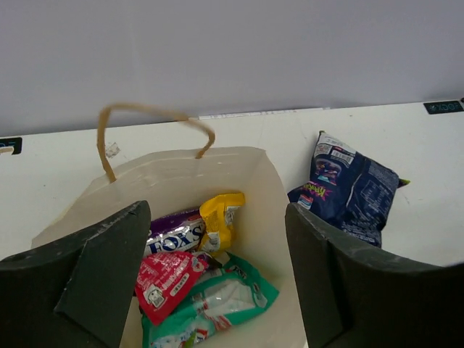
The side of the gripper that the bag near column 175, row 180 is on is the left.
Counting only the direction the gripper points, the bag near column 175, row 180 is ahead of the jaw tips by 94 mm.
